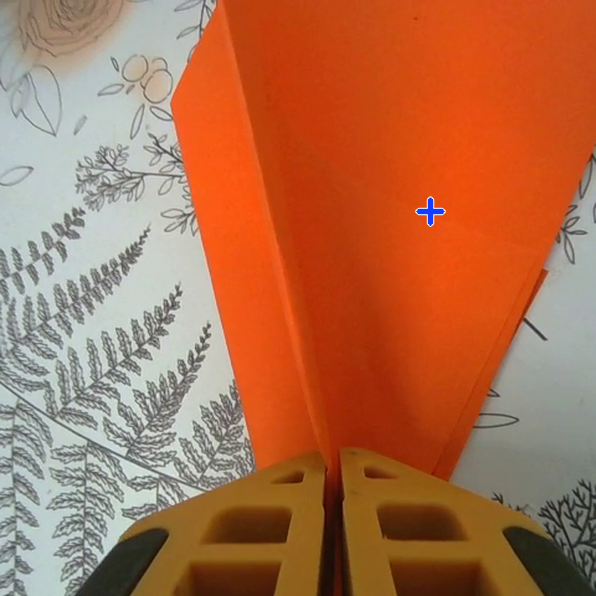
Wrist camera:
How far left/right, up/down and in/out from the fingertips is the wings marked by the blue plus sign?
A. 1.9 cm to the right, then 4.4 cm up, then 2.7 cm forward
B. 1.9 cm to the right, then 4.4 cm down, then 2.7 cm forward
A

